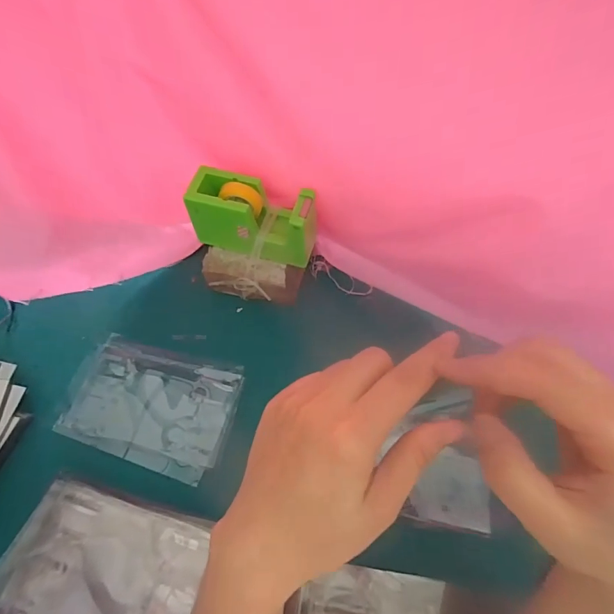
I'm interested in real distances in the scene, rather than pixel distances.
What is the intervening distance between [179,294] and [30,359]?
175 millimetres

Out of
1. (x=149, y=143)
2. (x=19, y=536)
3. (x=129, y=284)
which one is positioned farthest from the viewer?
(x=129, y=284)

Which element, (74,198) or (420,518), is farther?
(74,198)

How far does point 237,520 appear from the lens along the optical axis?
0.190m

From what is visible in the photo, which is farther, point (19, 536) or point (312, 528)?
point (19, 536)

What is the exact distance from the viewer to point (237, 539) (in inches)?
7.24

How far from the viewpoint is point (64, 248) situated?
464 millimetres

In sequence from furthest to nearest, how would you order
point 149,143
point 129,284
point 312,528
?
point 129,284 > point 149,143 > point 312,528

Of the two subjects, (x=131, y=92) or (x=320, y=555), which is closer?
(x=320, y=555)

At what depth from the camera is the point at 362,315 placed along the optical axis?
1.615 feet

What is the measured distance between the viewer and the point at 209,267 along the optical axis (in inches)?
17.68

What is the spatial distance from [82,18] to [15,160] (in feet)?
0.548

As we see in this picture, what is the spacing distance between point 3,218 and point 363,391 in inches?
18.72

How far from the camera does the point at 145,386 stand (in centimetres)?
42.5

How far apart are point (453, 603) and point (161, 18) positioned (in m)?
0.616

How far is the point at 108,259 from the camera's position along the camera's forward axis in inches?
19.04

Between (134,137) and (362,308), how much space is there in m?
0.326

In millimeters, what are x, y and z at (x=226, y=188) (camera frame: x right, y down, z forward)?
(-81, -120, 399)

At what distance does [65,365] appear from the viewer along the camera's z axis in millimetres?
434

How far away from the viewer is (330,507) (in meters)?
0.164

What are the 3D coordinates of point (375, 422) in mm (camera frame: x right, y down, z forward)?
(30, 50, 170)

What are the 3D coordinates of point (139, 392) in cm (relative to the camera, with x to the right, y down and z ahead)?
(-18.0, 9.2, 42.3)

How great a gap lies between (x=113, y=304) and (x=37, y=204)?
5.41 inches
